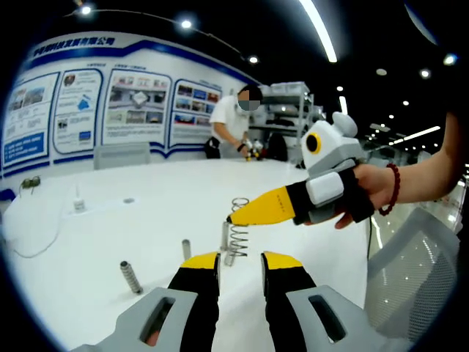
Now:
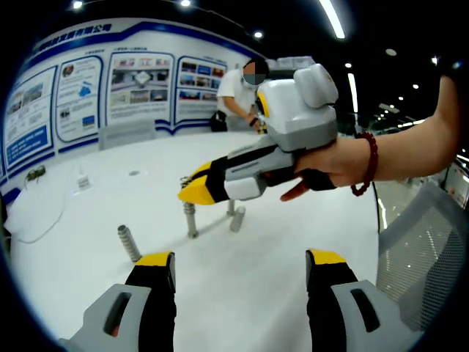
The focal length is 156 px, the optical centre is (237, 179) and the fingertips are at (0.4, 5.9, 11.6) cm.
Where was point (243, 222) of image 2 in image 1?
[237, 256]
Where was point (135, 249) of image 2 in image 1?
[136, 282]
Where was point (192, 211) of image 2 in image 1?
[188, 247]
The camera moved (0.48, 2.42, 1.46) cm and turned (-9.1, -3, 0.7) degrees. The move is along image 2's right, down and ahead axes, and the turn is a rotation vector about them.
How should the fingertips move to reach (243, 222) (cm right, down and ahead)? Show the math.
Same point in image 1: (237, 256)
Lens distortion: small
Corrected for the turn = (237, 256) rotated by (9.1, 3, -0.7) degrees = (246, 227)
Parallax in y = 227 - 222 = 5 px, too small to triangulate
Depth ~ 25.6 cm
Right of the camera = (x - centre x) * depth / focal length = (243 - 237) * 25.6 / 156 = 1.0 cm
Down from the camera = (y - centre y) * depth / focal length = (222 - 179) * 25.6 / 156 = 7.1 cm
From the fingertips = (right, down, depth) - fingertips = (1.0, 7.1, 25.6) - (0.4, 5.9, 11.6) = (0.6, 1.2, 14.0) cm
Between the fingers? no
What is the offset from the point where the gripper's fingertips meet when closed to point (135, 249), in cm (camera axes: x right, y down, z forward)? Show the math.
Same point in image 1: (136, 282)
Lens distortion: too large to triangulate
Depth ~ 14.7 cm
Right of the camera ~ -12.5 cm
Down from the camera ~ 8.6 cm
From the fingertips = (right, down, depth) - fingertips = (-12.5, 8.6, 14.7) - (0.4, 5.9, 11.6) = (-12.9, 2.7, 3.1) cm
Between the fingers? no
